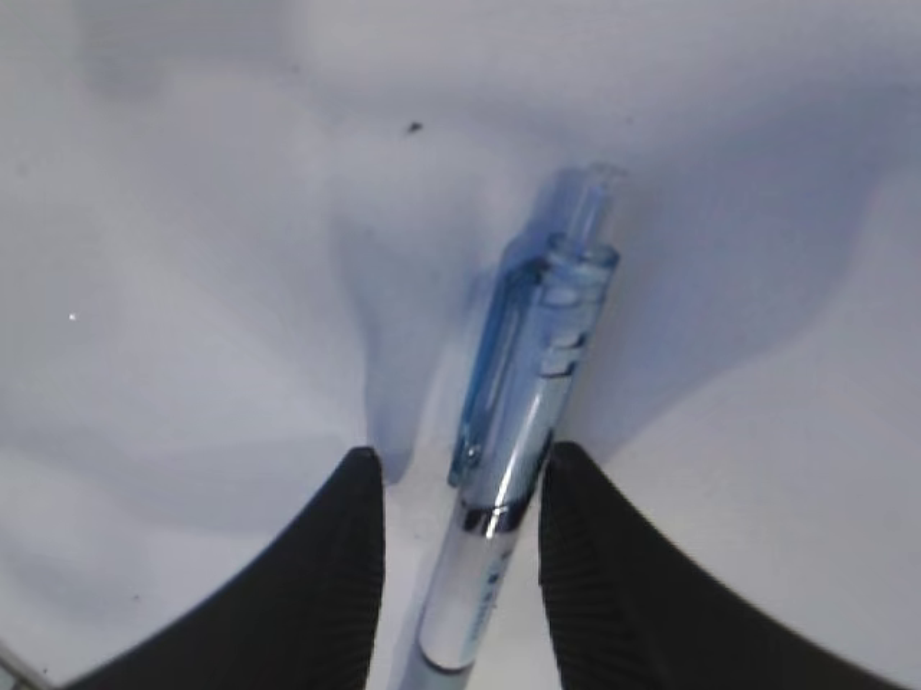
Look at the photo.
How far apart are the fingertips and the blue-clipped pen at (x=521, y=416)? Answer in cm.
1.9 centimeters
